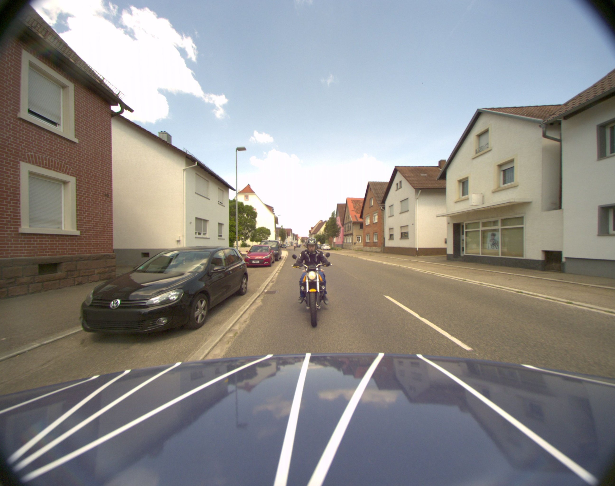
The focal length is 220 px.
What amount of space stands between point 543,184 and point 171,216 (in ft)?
62.2

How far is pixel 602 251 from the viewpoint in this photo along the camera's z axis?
7.34m

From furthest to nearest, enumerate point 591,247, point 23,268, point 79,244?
point 591,247, point 79,244, point 23,268

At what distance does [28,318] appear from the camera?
4.53 meters

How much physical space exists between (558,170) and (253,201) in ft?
156

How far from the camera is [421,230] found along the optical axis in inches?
786

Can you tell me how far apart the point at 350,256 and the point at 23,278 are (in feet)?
75.8

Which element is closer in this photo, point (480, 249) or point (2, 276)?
point (2, 276)

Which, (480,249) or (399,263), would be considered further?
(399,263)

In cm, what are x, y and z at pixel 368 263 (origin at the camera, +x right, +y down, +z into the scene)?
(465, 142, 1691)

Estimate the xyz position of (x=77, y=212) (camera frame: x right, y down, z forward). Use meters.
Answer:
(-7.53, -1.08, 7.04)

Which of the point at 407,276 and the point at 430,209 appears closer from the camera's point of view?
the point at 407,276

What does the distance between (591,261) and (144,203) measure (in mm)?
20981

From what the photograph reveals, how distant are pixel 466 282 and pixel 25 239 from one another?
13.9 metres

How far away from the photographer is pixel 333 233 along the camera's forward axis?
4856 cm

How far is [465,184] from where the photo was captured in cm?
1417

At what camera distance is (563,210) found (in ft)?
27.8

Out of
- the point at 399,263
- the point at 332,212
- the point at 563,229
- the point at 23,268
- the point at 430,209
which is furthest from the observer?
the point at 332,212

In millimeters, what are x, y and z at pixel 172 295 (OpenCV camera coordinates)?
(-2264, 832, 3585)

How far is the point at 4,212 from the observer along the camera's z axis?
5.33 metres

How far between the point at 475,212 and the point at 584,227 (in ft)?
14.9

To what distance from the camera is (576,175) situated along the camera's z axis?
803cm

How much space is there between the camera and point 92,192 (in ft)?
24.7
